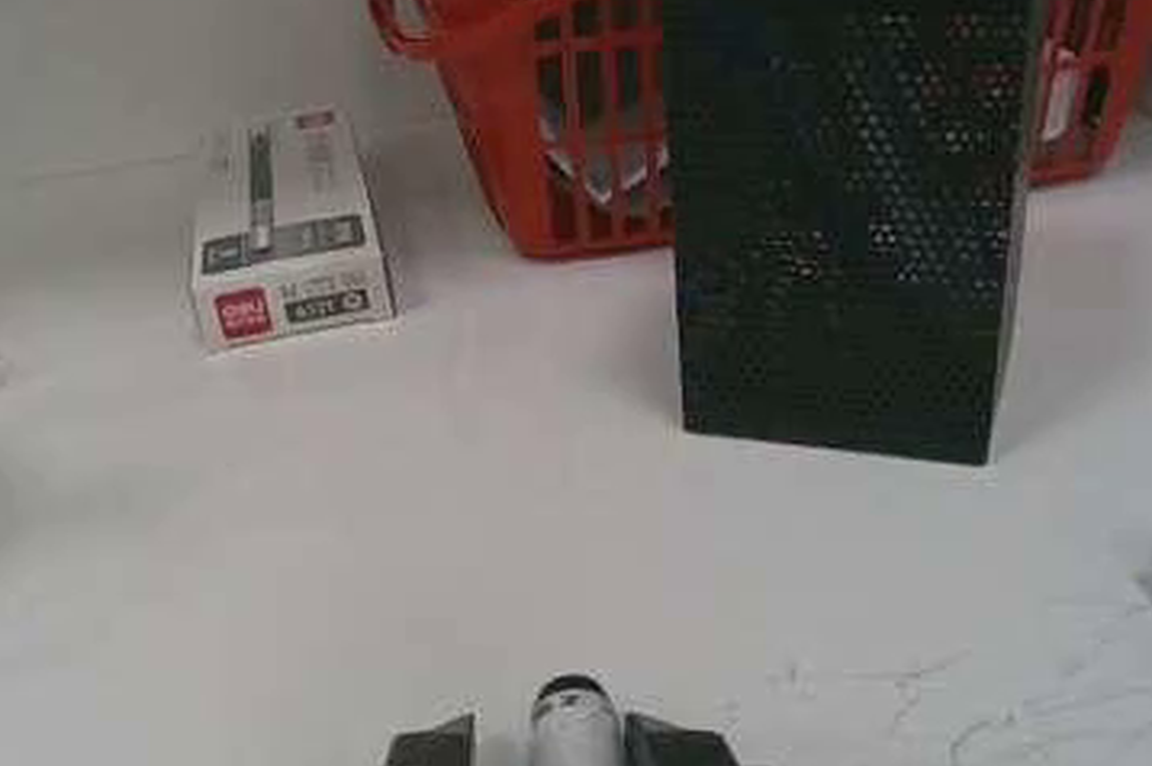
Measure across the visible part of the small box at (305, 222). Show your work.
Actual size ≈ 5.8 cm
Endpoints: (190, 244), (373, 210)
Size in the image = sqrt((373 - 190)^2 + (244 - 210)^2) = 186 px
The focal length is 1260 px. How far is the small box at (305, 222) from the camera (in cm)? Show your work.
Distance from the camera = focal length * actual size / size in the image = 1260 * 5.8 / 186 = 39.3 cm
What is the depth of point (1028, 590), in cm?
24.9
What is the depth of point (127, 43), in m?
0.502
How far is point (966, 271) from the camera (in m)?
0.259
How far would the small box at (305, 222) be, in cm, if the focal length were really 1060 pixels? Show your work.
Distance from the camera = focal length * actual size / size in the image = 1060 * 5.8 / 186 = 33.1 cm
